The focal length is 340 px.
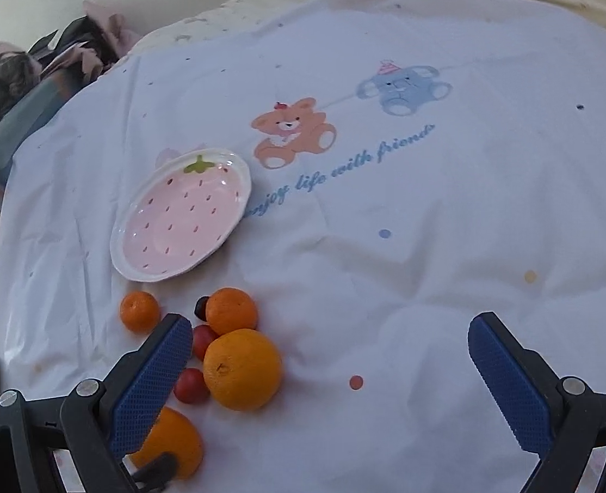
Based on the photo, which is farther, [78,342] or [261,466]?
[78,342]

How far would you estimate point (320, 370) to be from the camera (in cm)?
24.0

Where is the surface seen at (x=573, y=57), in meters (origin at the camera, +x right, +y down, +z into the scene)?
(0.412, -0.284, 0.325)

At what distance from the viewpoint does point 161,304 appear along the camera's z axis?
32.8 centimetres

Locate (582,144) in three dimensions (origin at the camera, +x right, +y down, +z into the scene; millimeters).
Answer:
(300, -104, 255)

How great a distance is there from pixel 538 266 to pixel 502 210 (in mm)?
62

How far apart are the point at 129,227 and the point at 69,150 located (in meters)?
0.342

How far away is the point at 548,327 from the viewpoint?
19.4cm

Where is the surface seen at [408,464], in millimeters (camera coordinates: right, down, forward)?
(64, 142, 175)

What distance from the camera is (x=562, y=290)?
0.665 ft

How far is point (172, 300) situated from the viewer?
328 mm

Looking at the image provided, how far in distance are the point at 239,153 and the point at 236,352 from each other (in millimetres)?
276

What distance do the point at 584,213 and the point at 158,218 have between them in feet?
1.581

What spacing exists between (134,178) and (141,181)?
18 millimetres

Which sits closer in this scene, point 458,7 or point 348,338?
point 348,338

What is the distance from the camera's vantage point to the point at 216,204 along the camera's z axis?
0.395 m

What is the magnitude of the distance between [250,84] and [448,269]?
451 millimetres

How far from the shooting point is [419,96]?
0.379 meters

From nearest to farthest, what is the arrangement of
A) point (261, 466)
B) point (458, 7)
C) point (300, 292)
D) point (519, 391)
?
point (519, 391), point (261, 466), point (300, 292), point (458, 7)

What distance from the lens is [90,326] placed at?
32.4cm

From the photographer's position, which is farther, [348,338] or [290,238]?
[290,238]

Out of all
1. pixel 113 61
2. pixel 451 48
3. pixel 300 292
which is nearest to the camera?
pixel 300 292

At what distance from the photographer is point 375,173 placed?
13.13 inches
